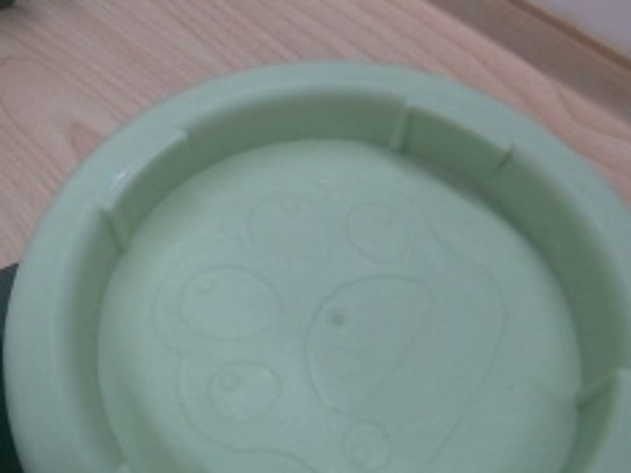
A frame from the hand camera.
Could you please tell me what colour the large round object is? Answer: The round object is pale green.
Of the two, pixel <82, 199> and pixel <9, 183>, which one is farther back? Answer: pixel <9, 183>
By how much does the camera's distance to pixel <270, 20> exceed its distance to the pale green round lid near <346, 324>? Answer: 13.9 centimetres
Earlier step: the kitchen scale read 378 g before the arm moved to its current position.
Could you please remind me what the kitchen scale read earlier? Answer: It read 378 g.
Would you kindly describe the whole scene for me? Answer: A round plastic object with a raised rim lies on a surface with a light wood grain. Its flat inner face has a raised outline of a paw-like shape, and a few ridges run across the inside of the rim. The image is slightly blurry, and part of the object is cut off at the bottom and right edges.
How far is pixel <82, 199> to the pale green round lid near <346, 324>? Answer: 3.6 centimetres
